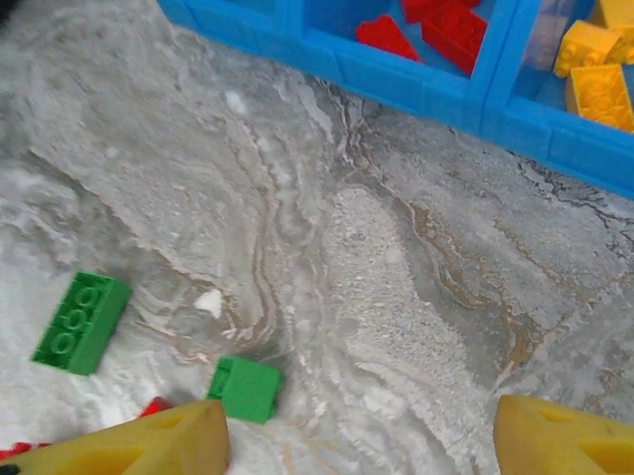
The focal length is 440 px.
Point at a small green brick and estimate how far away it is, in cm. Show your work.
Pixel: (245, 388)
Endpoints: (236, 418), (253, 361)
Size in the image = sqrt((253 - 236)^2 + (418 - 361)^2) = 59 px
True size: about 3.2 cm
Depth = focal length * true size / size in the image = 440 * 3.2 / 59 = 23.9 cm
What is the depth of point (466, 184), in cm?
30.0
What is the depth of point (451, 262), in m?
0.278
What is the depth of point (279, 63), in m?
0.381
